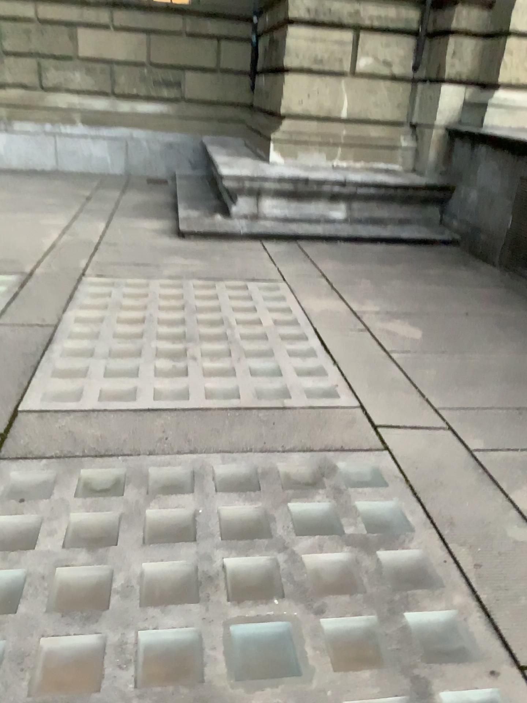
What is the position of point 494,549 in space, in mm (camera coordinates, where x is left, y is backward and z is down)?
(-840, -2109, 744)

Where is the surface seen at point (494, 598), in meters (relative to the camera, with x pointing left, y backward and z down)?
(-0.75, -1.89, 0.83)

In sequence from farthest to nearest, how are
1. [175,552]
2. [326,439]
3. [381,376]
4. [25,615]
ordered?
[381,376]
[326,439]
[175,552]
[25,615]

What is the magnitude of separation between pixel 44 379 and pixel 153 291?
157 cm

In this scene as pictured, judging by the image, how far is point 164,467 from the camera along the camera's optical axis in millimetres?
2443

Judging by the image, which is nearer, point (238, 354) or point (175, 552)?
point (175, 552)

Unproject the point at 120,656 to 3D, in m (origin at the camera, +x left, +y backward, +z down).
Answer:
(0.39, -1.61, 0.86)

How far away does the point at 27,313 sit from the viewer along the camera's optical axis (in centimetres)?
399

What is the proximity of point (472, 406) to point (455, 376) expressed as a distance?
392 millimetres

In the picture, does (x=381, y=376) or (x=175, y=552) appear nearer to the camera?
(x=175, y=552)

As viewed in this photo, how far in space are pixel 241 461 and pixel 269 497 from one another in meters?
0.26

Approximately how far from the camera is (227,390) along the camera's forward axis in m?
3.13

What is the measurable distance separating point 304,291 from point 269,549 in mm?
2985

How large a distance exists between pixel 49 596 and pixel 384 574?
3.56ft

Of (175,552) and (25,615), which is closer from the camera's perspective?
(25,615)

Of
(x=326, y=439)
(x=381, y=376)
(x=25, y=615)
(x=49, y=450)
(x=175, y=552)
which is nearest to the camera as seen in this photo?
(x=25, y=615)

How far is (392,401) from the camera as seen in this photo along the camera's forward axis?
124 inches

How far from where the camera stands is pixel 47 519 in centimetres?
210

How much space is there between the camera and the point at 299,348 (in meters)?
3.72

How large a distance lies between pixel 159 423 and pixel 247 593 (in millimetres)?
1084

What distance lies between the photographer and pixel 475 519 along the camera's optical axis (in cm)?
226

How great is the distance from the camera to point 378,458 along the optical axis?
103 inches

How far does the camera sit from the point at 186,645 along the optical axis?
1.66 metres
